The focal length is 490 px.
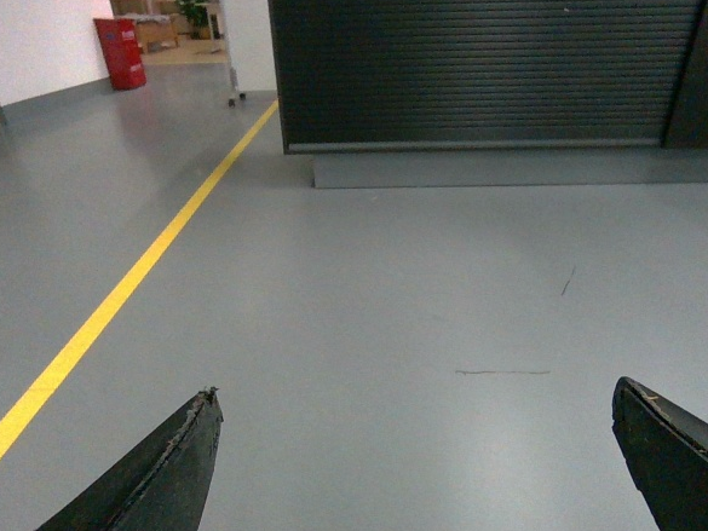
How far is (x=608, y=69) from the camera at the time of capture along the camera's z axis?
162.1 cm

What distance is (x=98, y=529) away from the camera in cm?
6.5

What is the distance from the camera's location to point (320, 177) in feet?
6.168

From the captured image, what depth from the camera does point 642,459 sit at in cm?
8.6

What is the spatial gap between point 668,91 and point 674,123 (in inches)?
4.63

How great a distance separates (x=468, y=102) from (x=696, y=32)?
74.6 centimetres

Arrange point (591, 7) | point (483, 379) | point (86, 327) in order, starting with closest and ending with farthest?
point (483, 379), point (86, 327), point (591, 7)

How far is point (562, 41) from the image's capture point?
5.208 feet

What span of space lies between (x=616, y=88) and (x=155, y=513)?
6.357 feet

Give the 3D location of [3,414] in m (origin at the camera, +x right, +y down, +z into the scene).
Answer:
(-0.651, 0.278, 0.906)

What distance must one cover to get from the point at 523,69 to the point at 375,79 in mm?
495

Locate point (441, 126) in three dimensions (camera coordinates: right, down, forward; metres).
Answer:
(0.307, -0.491, 1.722)

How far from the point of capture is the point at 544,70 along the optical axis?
5.345 ft

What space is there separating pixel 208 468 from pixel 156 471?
0.059ft

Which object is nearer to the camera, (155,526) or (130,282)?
(155,526)

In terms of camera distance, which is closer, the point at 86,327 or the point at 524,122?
the point at 86,327

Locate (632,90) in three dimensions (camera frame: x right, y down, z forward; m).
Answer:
(0.953, -0.603, 1.646)

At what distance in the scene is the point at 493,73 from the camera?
1.638m

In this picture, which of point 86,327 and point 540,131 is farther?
point 540,131

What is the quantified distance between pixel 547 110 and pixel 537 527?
1.431 meters

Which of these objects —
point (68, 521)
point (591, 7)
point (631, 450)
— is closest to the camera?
point (68, 521)

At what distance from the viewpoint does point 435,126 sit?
5.653 feet

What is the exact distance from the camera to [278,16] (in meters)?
1.560
